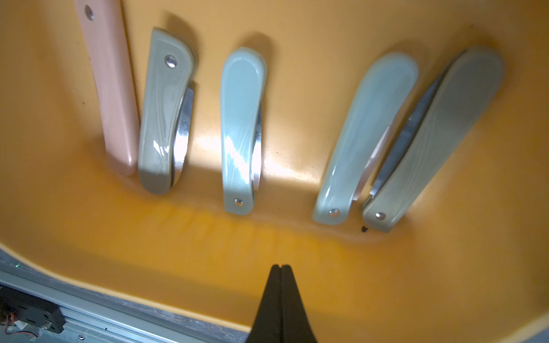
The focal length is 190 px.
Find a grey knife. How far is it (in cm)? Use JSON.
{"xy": [433, 139], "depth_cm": 9.7}
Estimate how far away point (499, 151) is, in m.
0.086
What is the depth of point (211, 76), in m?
0.106
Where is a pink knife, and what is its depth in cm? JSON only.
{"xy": [109, 89], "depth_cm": 11.0}
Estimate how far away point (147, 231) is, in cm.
13.1
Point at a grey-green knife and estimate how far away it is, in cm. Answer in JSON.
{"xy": [162, 119], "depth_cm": 11.3}
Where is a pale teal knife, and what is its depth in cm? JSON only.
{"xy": [240, 130], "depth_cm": 10.6}
